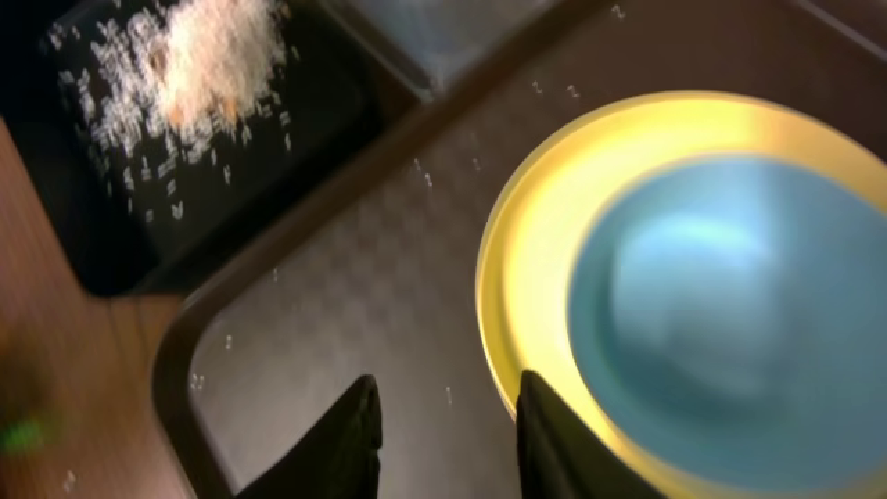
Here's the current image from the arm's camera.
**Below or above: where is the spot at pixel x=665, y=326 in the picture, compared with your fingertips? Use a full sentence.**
The spot at pixel x=665, y=326 appears above the fingertips in the picture.

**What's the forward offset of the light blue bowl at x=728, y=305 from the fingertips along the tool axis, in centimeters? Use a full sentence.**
The axial distance from the jaws to the light blue bowl at x=728, y=305 is 10.1 centimeters.

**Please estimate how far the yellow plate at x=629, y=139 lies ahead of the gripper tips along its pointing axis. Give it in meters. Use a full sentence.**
Looking down the gripper's axis, the fingertips are behind the yellow plate at x=629, y=139 by 0.144 meters.

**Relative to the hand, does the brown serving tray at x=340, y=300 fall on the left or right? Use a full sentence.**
The brown serving tray at x=340, y=300 is positioned to the gripper's left.

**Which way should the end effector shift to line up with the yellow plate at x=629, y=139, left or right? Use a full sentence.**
With respect to the fingers, the yellow plate at x=629, y=139 is located on the right.

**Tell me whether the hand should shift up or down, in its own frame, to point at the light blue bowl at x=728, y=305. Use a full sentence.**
For pointing at the light blue bowl at x=728, y=305, the required vertical shift in gripper coordinates is down.

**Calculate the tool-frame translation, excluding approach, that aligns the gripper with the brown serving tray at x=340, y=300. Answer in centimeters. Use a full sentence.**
The in-plane displacement from the gripper axis to the brown serving tray at x=340, y=300 amounts to 5.3 centimeters to the left and 5.2 centimeters down.

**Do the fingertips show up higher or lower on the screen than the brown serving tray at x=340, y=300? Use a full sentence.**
The fingertips are lower in the picture.

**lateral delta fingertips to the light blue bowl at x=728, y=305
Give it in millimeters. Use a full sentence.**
To be in line with the light blue bowl at x=728, y=305, the fingertips should slide 130 millimeters to the right.

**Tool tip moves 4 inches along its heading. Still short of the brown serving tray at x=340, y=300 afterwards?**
Yes

